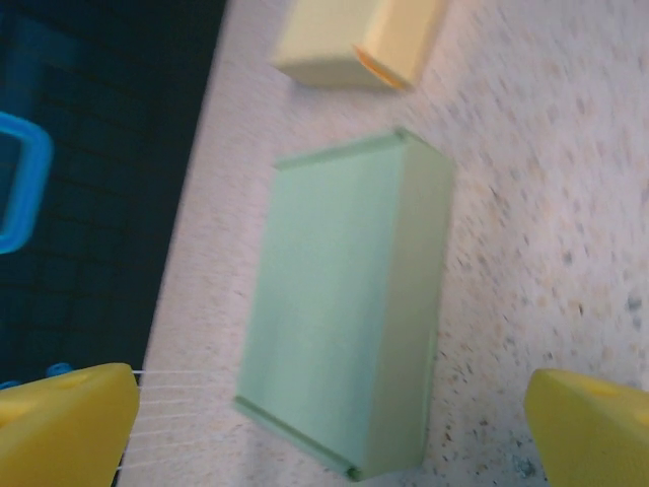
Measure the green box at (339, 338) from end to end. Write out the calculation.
Actual span ~ 15.1 cm
Endpoints: (326, 464), (360, 140)
Apparent span = sqrt((360 - 326)**2 + (464 - 140)**2) = 326 px
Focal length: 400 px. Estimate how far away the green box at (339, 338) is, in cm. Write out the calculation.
Depth = focal length * actual span / apparent span = 400 * 15.1 / 326 = 18.5 cm
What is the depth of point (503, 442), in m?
0.157
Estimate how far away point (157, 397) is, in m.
0.414
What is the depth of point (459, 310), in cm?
18.3
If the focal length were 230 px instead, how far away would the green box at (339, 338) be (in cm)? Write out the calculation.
Depth = focal length * actual span / apparent span = 230 * 15.1 / 326 = 10.7 cm
